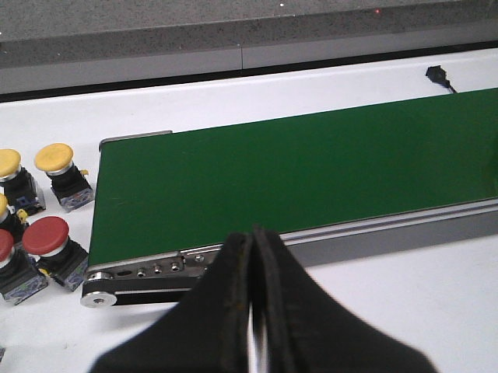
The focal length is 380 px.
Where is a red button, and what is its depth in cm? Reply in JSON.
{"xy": [47, 233], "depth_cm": 33.8}
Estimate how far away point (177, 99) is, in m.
0.57
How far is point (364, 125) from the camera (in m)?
0.43
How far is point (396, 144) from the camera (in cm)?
40.9
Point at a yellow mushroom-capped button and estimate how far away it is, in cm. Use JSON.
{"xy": [54, 157], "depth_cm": 40.0}
